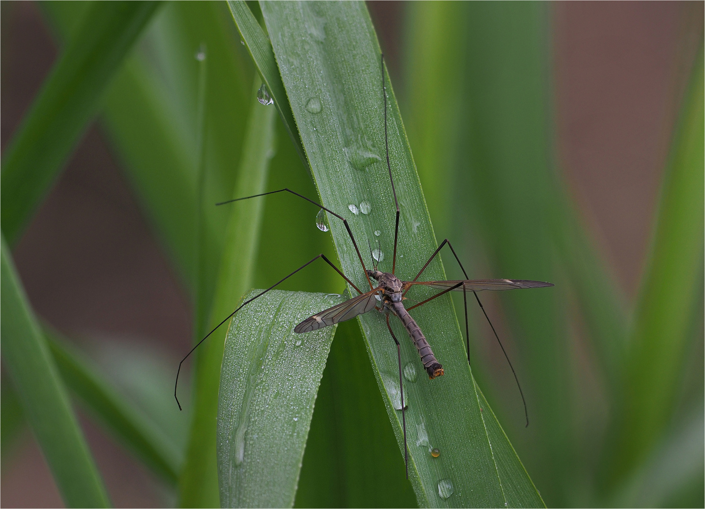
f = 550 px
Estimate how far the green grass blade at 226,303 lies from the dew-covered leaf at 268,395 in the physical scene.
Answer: 0.8 inches
